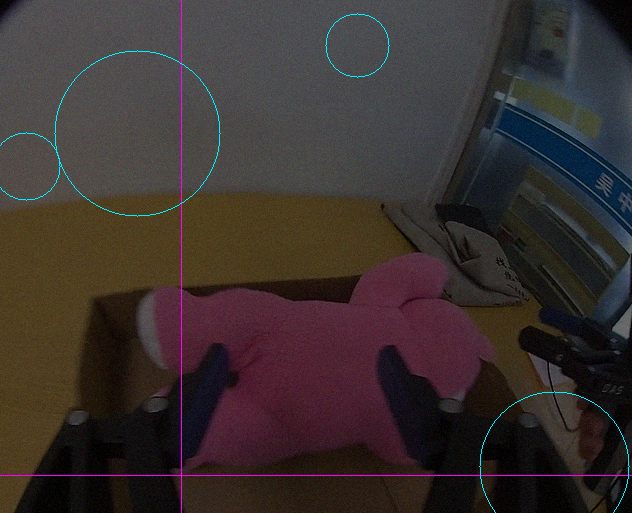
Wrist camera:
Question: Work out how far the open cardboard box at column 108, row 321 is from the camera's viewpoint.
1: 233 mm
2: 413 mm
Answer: 1

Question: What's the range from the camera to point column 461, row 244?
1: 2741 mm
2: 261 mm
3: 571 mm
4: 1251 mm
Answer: 3

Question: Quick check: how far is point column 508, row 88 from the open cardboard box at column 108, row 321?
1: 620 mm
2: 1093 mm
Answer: 2

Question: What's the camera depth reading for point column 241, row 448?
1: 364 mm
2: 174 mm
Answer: 2

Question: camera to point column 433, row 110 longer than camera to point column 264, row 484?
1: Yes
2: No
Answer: 1

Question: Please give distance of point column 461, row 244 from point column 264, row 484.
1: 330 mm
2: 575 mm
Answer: 2

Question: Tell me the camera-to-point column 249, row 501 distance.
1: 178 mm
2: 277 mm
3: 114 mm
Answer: 1

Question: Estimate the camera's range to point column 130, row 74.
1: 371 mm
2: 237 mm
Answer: 1

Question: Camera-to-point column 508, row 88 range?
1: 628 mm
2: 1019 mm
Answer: 1

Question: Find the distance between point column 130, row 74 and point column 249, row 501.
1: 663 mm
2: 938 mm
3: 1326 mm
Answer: 1

